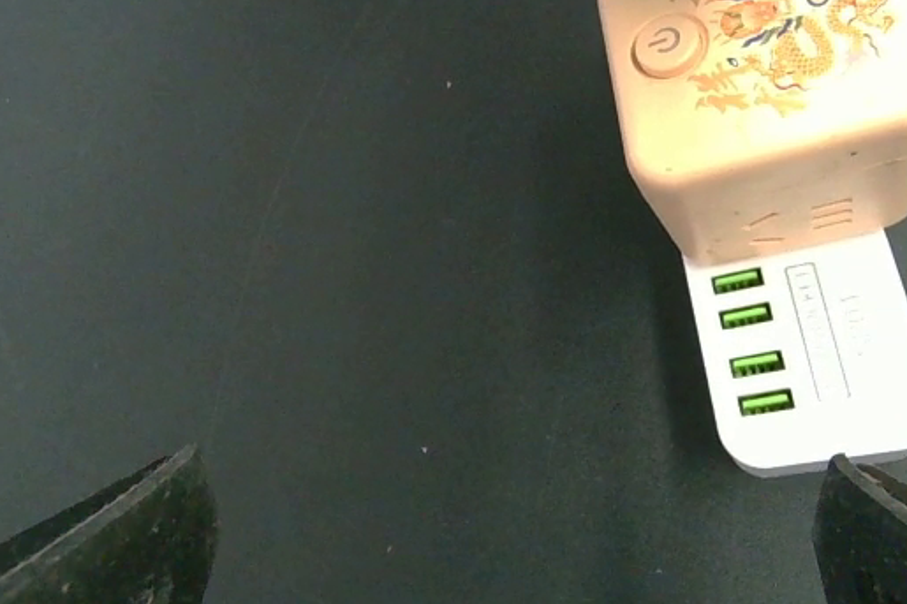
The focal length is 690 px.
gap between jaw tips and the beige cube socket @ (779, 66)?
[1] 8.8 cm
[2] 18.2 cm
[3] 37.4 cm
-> [1]
